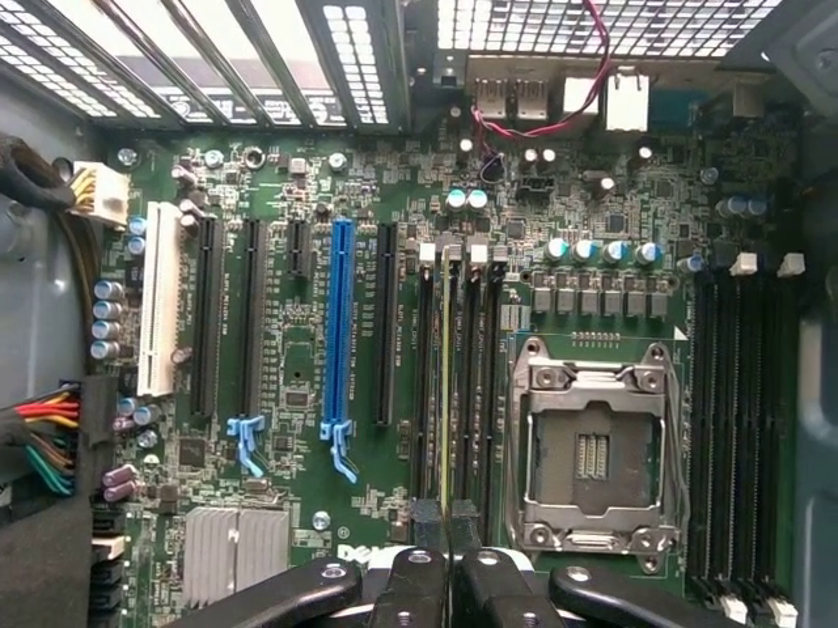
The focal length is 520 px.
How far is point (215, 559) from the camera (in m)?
0.227
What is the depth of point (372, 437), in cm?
23.5
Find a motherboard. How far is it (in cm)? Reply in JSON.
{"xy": [354, 327], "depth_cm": 23.7}
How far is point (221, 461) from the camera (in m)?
0.237
